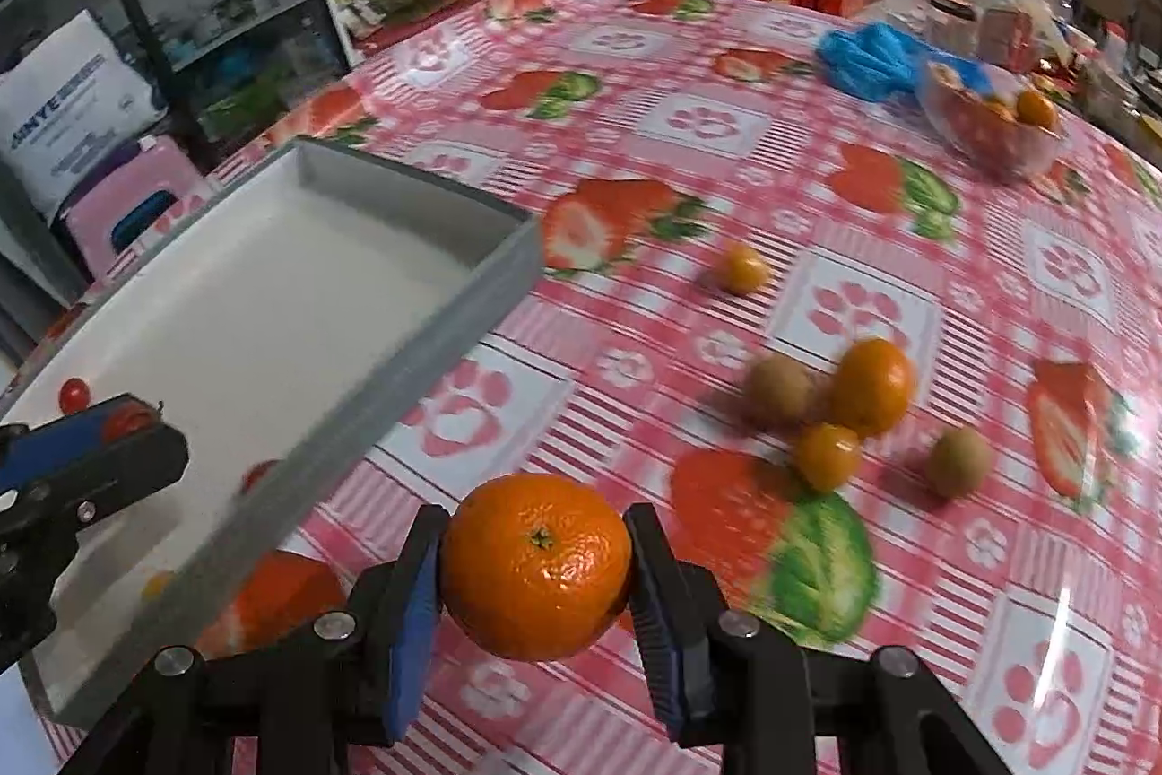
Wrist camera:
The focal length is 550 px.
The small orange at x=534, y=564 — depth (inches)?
Roughly 4 inches from the viewpoint.

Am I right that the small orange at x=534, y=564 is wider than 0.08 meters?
No

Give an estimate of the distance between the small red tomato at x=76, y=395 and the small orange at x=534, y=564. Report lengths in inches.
About 12 inches apart.

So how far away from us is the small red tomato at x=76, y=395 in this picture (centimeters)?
Looks like 24 centimeters.

